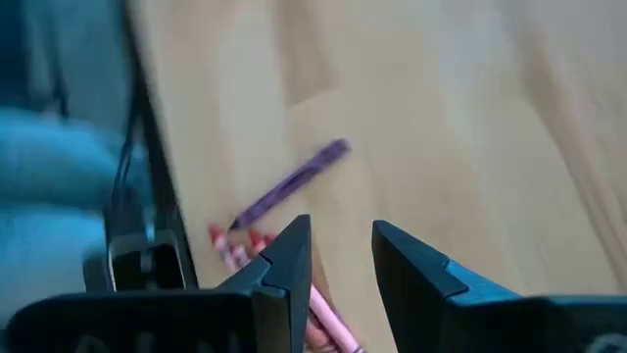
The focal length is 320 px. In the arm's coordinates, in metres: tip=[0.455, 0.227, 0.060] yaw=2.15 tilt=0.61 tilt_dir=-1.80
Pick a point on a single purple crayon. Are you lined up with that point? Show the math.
Single purple crayon: pixel (295, 181)
Spot straight below the gripper: (391, 219)
Error right in the image ~ -0.055 m
Error up in the image ~ 0.020 m
Image right, in the arm's axes = (cos(yaw), sin(yaw)) = (cos(2.15), sin(2.15)) = (-0.547, 0.837)
Image up, in the arm's axes = (-sin(yaw), cos(yaw)) = (-0.837, -0.547)
Move = error right * image right + error up * image up = -0.055 * (-0.547, 0.837) + 0.020 * (-0.837, -0.547) = (0.013, -0.057) m
Target = tip + move = (0.455, 0.227) + (0.013, -0.057) = (0.468, 0.170) m
Distance to move = sqrt(0.013**2 + (-0.057)**2) = 0.058 m
Lined up (within 0.02 m)? 0.058 >= 0.02, so no
